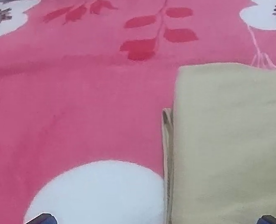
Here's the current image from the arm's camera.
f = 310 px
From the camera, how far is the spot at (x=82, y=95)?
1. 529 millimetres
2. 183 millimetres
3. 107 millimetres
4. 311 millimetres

4. 311 millimetres

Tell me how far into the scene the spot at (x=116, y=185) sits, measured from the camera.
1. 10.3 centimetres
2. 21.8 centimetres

2. 21.8 centimetres

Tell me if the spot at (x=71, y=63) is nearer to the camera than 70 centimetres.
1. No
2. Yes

2. Yes

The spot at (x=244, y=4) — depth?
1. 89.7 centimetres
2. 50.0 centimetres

2. 50.0 centimetres

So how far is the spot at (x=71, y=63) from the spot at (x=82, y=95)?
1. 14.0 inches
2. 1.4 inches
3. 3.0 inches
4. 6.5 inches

3. 3.0 inches

